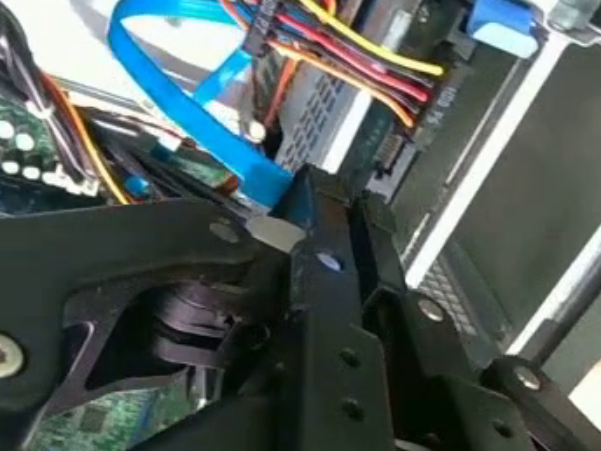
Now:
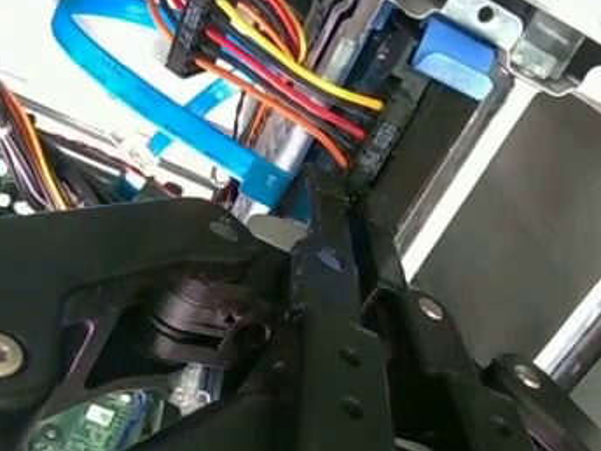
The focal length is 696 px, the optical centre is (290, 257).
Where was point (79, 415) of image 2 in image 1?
hidden
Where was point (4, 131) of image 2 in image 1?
[48, 112]
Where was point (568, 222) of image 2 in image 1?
[575, 143]
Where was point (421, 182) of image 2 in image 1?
[471, 129]
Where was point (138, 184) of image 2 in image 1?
[173, 146]
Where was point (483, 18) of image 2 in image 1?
out of view
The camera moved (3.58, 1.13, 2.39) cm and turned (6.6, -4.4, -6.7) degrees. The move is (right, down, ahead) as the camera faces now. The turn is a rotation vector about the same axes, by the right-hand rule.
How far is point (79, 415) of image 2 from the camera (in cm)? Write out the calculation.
In image 1: hidden, so can't triangulate
Depth by eye ≈ 37.8 cm
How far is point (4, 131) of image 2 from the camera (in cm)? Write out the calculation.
In image 1: (48, 112)
Lens distortion: small
With the camera's turn undone = (48, 112) rotated by (-6.6, 4.4, 6.7) degrees = (123, 173)
Disparity in x = 123 − 4 = 119 px
Pixels from centre = 123 − 290 = -167 px
Depth = (focal length × move right − pixels from centre × move ahead) / disparity = (696 × 3.58 − (-167) × 2.39) / 119 = (2491.68 − (-399.13)) / 119 = 2890.81 / 119 = 24.3 cm
